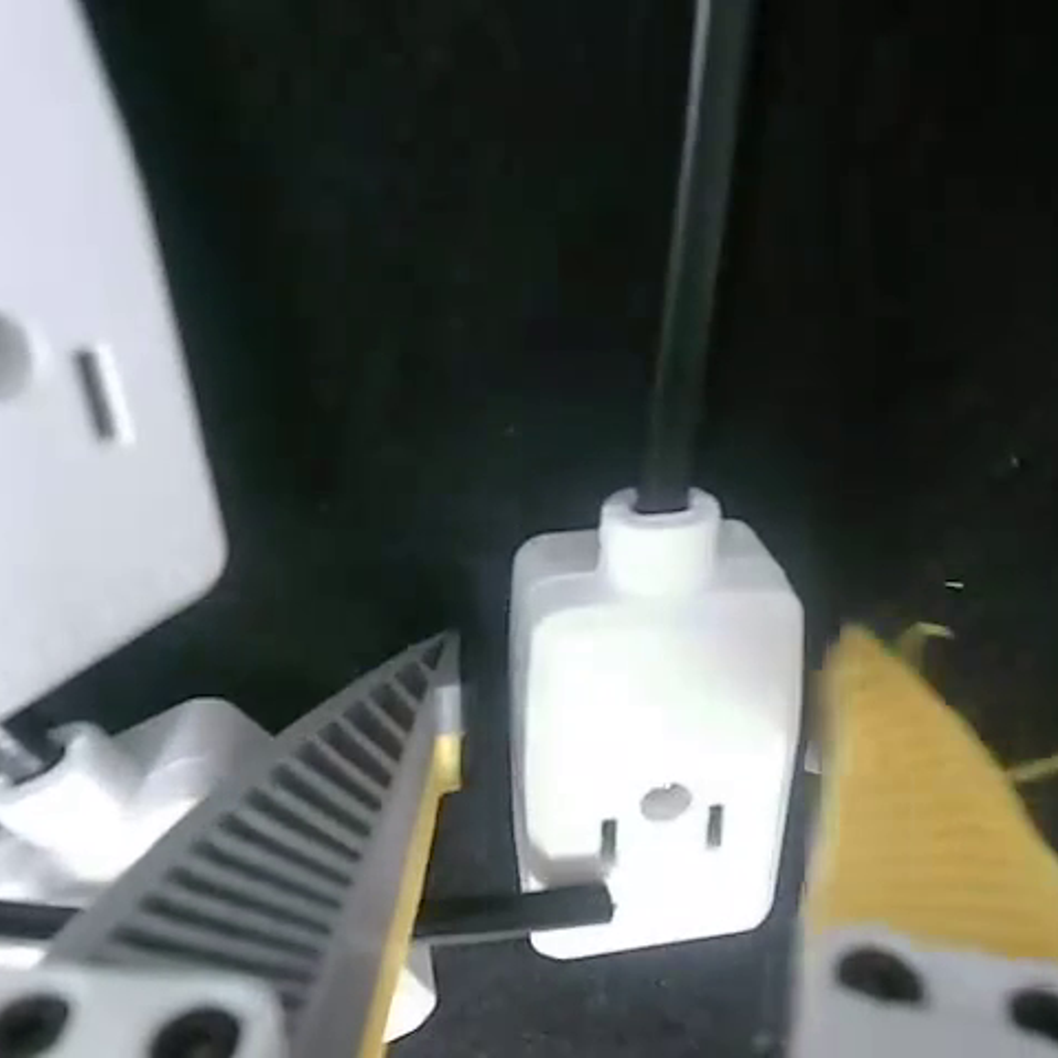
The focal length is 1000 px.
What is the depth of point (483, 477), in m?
0.11
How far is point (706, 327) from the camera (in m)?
0.10
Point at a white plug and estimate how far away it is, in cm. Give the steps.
Position in the image: (653, 622)
Edge pixels: (514, 725), (799, 725)
Size in pixels = 799 - 514 = 285 px
Physical size ~ 3.1 cm
Distance = focal length * physical size / size in pixels = 1000 * 3.1 / 285 = 10.9 cm
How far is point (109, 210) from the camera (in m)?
0.08
